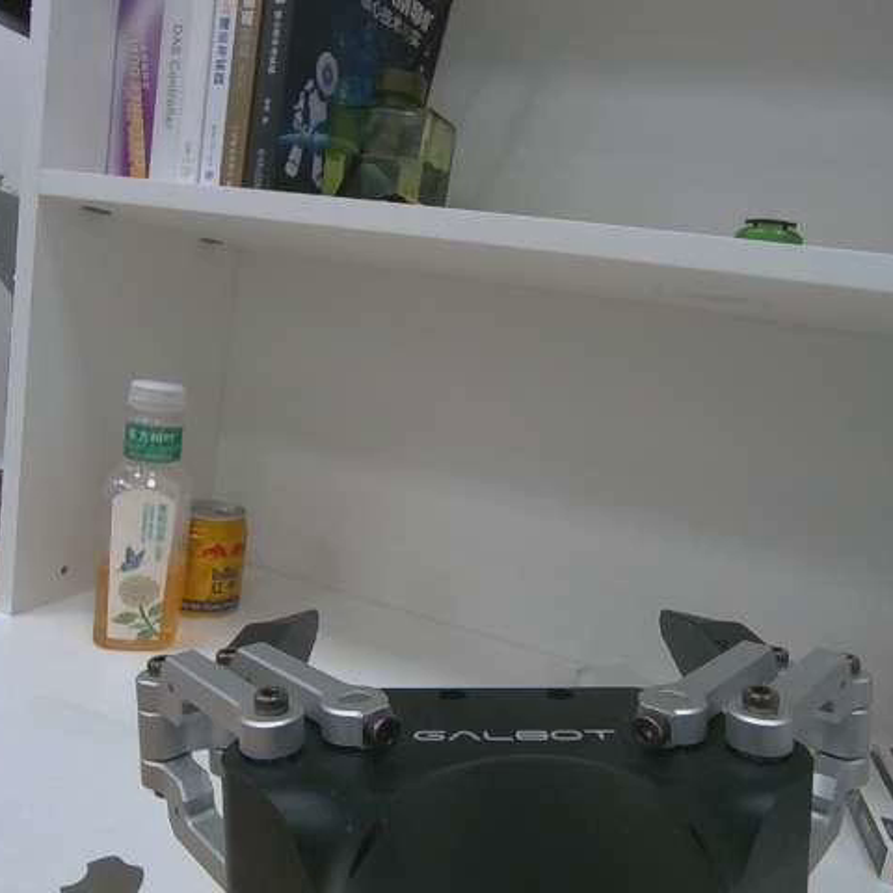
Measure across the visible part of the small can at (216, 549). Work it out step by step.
True size ≈ 9.3 cm
Edge pixels: (211, 611), (221, 503)
Size in the image = sqrt((221 - 211)^2 + (611 - 503)^2) = 108 px
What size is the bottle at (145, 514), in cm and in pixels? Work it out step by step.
True size ≈ 20.0 cm
Edge pixels: (136, 647), (154, 382)
Size in the image = sqrt((154 - 136)^2 + (647 - 382)^2) = 266 px
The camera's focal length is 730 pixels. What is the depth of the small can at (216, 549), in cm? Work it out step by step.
Depth = focal length * true size / size in the image = 730 * 9.3 / 108 = 62.9 cm
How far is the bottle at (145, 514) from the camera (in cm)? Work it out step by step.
Depth = focal length * true size / size in the image = 730 * 20.0 / 266 = 54.9 cm
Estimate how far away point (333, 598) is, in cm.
72.5
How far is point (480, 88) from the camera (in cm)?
64.5
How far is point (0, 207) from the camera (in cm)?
243.0
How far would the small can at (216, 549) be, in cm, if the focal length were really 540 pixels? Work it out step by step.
Depth = focal length * true size / size in the image = 540 * 9.3 / 108 = 46.5 cm
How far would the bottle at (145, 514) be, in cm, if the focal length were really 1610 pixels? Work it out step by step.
Depth = focal length * true size / size in the image = 1610 * 20.0 / 266 = 121.1 cm
